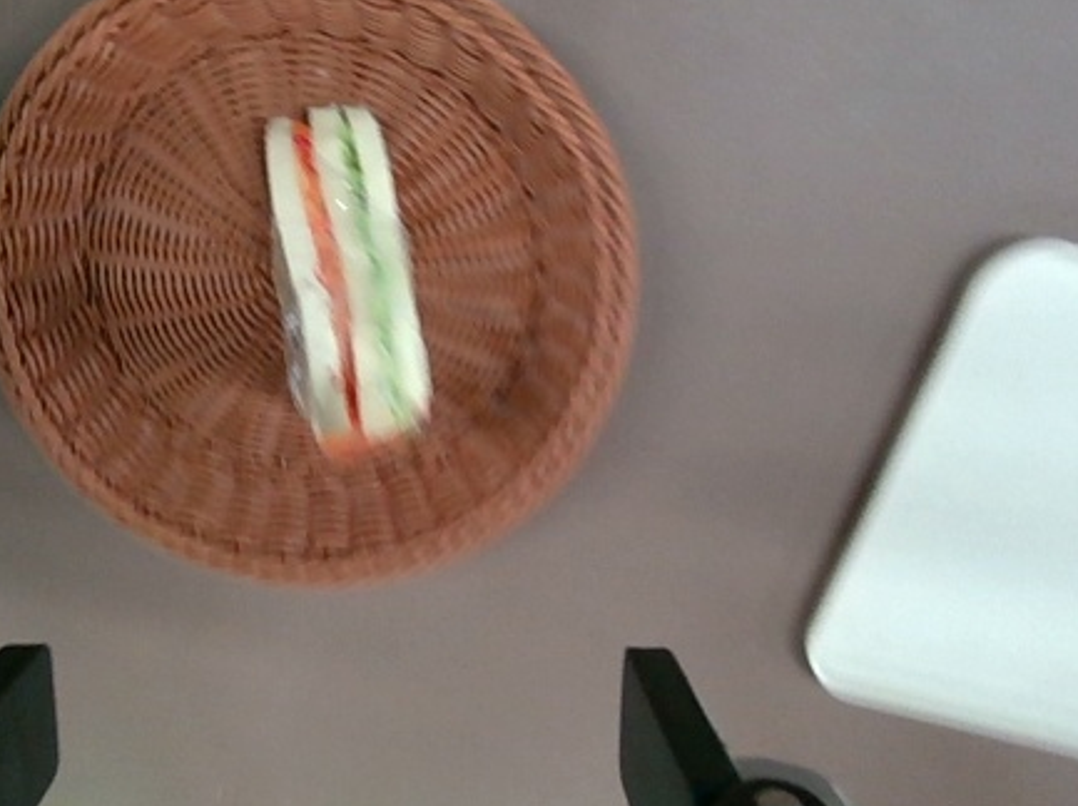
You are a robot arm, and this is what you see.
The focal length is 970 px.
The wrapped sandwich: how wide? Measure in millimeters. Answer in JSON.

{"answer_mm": 55}

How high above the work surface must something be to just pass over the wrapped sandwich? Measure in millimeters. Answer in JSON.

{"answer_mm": 122}

